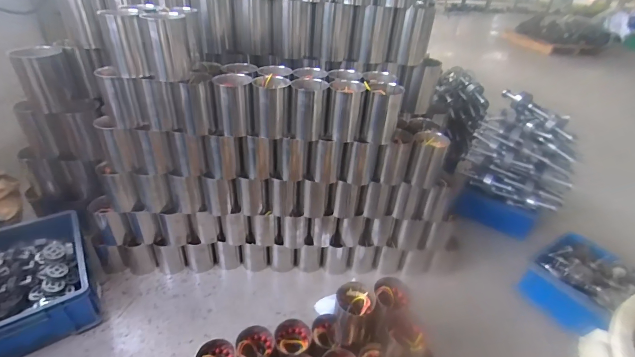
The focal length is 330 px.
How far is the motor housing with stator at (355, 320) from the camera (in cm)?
80.6
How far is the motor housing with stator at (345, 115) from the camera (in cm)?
84.4
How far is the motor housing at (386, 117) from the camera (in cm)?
84.6
